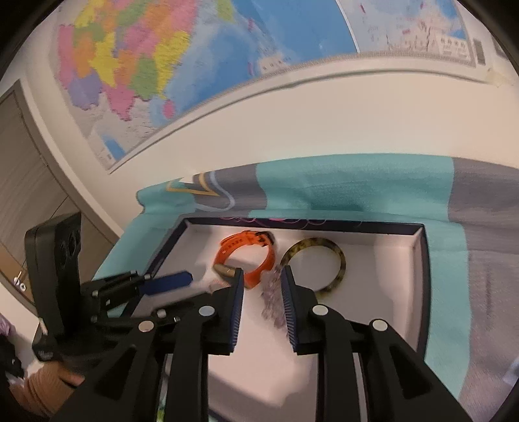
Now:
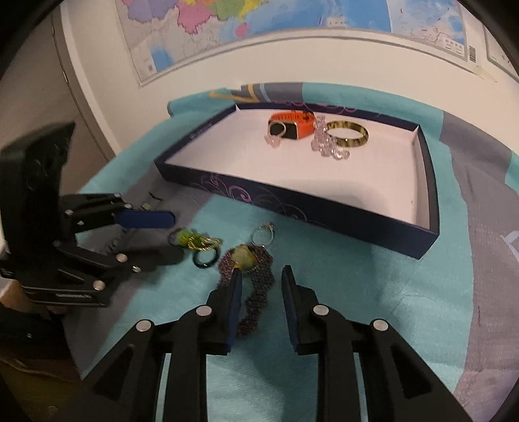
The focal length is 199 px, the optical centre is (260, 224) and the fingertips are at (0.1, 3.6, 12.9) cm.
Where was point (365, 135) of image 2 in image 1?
[341, 264]
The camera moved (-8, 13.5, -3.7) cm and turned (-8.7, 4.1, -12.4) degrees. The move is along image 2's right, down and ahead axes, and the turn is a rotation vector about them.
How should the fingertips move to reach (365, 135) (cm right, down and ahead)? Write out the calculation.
Match in image 1: (341, 264)
Lens distortion: too large to triangulate
Depth ≈ 19.8 cm
Right of the camera ≈ 12.6 cm
Down from the camera ≈ -10.8 cm
From the fingertips = (right, down, depth) - fingertips = (12.6, -10.8, 19.8) - (0.1, 3.6, 12.9) = (12.5, -14.4, 6.9) cm
Between the fingers? no
